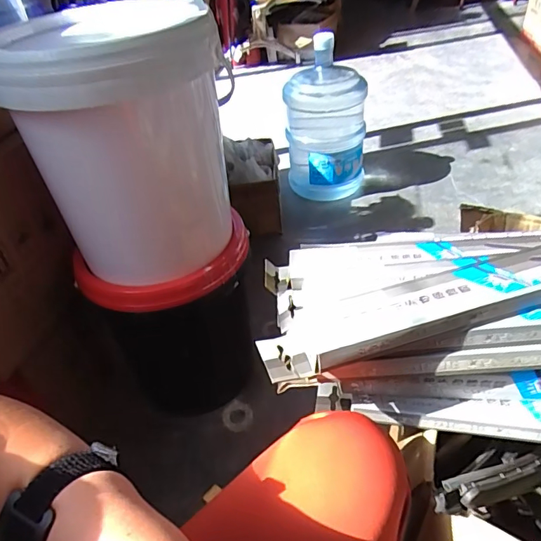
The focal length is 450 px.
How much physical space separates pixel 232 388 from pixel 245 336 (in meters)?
0.12

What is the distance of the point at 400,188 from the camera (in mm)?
1547

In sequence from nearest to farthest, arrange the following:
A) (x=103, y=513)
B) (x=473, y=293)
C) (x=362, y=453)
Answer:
(x=103, y=513), (x=362, y=453), (x=473, y=293)

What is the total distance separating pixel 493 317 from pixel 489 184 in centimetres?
125.0

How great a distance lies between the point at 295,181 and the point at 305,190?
5.8cm

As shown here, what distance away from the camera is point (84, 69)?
1.681ft

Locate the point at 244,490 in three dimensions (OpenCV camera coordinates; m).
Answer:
(-0.021, 0.180, 0.371)

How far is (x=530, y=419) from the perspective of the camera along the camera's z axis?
1.443ft

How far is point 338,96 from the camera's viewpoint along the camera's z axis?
1.31 meters

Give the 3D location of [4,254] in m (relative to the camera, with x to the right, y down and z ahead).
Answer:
(-0.396, -0.024, 0.675)

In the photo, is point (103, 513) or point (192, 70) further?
point (192, 70)

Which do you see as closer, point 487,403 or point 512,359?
point 512,359

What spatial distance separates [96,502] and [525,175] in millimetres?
1668

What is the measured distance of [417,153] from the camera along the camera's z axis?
1.75 meters

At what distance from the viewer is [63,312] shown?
2.517ft

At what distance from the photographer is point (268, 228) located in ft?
4.40

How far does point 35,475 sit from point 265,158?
125.4 cm

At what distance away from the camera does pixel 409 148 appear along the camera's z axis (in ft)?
5.87

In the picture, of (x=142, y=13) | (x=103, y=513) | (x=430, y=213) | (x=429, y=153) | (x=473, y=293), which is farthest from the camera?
(x=429, y=153)

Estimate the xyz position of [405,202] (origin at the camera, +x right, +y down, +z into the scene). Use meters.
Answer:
(0.445, -0.225, 1.498)

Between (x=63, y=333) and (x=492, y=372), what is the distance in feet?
2.17

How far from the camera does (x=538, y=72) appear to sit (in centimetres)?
234.5

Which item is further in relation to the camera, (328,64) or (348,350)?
(328,64)
